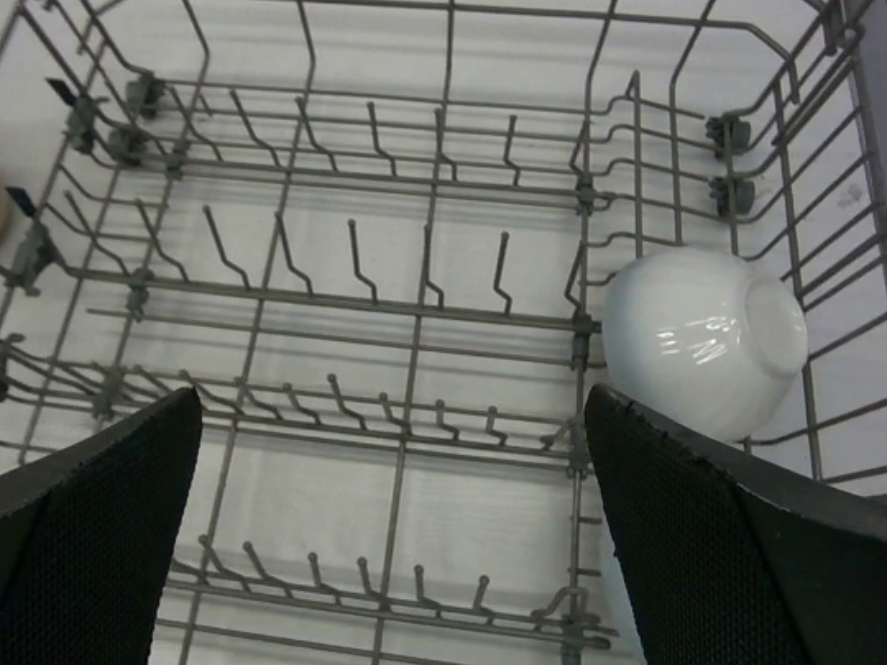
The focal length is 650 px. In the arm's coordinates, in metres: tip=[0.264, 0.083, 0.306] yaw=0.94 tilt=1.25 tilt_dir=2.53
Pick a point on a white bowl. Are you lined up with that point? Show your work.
White bowl: pixel (705, 335)
Where the gripper would land if lowered straight down: (424, 496)
Gap right in the picture ~ 0.145 m
Gap up in the picture ~ 0.068 m
Picture right, in the arm's axes = (cos(yaw), sin(yaw)) = (cos(0.94), sin(0.94)) = (0.590, 0.808)
Picture up, in the arm's axes = (-sin(yaw), cos(yaw)) = (-0.808, 0.590)
Move = gap right * picture right + gap up * picture up = 0.145 * (0.590, 0.808) + 0.068 * (-0.808, 0.590) = (0.031, 0.157) m
Goal = tip + move = (0.264, 0.083) + (0.031, 0.157) = (0.295, 0.240) m
Length of the move = sqrt(0.031**2 + 0.157**2) = 0.160 m
Lined up (within 0.02 m)? 0.160 >= 0.02, so no
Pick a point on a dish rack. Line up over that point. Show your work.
Dish rack: pixel (362, 163)
Where the gripper would land if lowered straight down: (424, 496)
Gap right in the picture ~ -0.046 m
Gap up in the picture ~ 0.249 m
Picture right, in the arm's axes = (cos(yaw), sin(yaw)) = (cos(0.94), sin(0.94)) = (0.590, 0.808)
Picture up, in the arm's axes = (-sin(yaw), cos(yaw)) = (-0.808, 0.590)
Move = gap right * picture right + gap up * picture up = -0.046 * (0.590, 0.808) + 0.249 * (-0.808, 0.590) = (-0.228, 0.110) m
Goal = tip + move = (0.264, 0.083) + (-0.228, 0.110) = (0.036, 0.193) m
Length of the move = sqrt((-0.228)**2 + 0.110**2) = 0.253 m
Lined up to begin with (within 0.02 m)? 0.253 >= 0.02, so no
